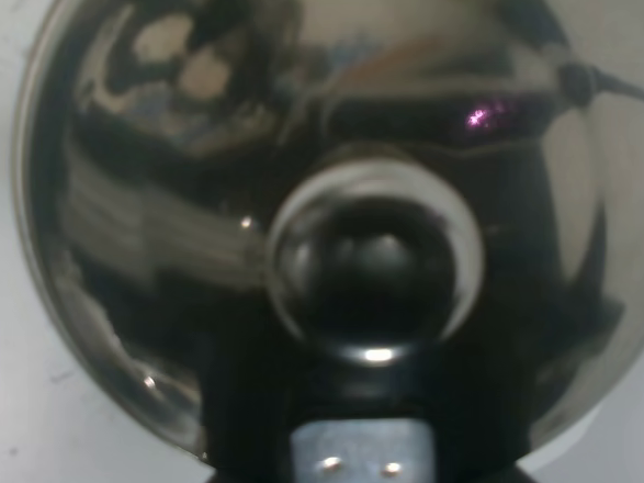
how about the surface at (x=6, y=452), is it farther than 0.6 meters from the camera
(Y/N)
N
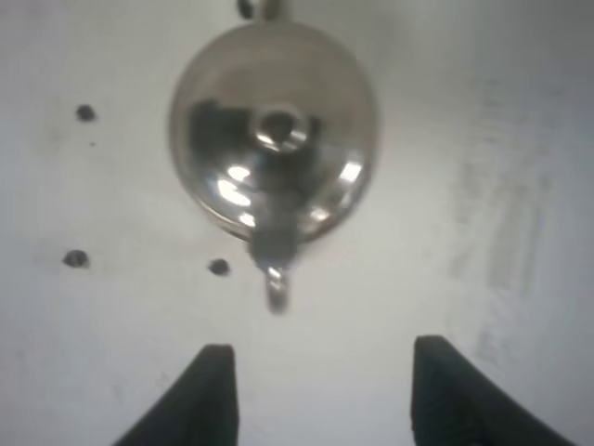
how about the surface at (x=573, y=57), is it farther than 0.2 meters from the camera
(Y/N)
Y
